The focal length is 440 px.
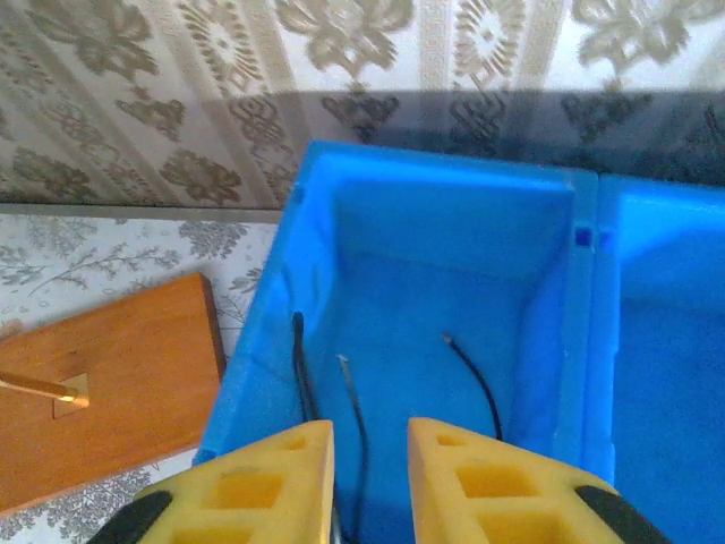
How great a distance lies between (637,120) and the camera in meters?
0.26

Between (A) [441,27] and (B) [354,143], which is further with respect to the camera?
(B) [354,143]

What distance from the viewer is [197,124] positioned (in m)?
0.30

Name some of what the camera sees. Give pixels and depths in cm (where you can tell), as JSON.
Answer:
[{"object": "black strand", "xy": [482, 380]}, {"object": "blue bin", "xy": [431, 226], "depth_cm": 26.9}]

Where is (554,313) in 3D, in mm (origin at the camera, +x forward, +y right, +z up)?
(211, 90, -20)

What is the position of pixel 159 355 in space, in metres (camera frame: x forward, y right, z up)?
(0.308, -0.145, -0.059)

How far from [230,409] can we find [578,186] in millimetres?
194

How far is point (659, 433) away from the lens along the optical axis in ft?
0.86

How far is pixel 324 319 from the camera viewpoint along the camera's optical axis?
29.6 cm

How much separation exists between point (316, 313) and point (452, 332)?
9.3 cm

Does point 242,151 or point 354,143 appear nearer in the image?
point 354,143

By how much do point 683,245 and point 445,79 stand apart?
0.16 meters

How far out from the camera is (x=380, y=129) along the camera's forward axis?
0.29 m

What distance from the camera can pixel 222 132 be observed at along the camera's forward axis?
30.7 centimetres

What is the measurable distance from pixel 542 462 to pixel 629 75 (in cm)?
23.8

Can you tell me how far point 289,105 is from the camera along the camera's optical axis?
279 millimetres

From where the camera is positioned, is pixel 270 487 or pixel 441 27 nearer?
pixel 270 487

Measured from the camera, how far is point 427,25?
219 millimetres
